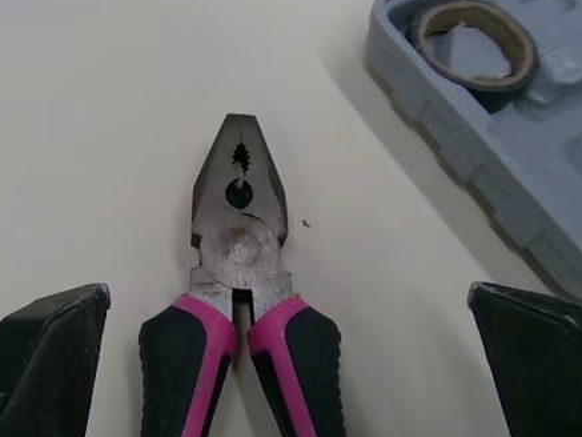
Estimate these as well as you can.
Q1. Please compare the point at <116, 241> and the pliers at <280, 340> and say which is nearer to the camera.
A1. Pretty sure it's the pliers at <280, 340>.

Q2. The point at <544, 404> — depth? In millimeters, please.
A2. 79 millimeters or so.

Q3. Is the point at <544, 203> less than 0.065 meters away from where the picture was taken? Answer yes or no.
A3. no

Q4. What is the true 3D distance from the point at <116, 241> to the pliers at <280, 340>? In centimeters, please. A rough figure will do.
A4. Close to 6 centimeters.

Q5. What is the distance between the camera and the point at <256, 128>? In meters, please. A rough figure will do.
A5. The depth is 0.15 meters.

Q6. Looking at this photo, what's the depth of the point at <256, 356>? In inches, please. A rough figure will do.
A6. It's 5 inches away.

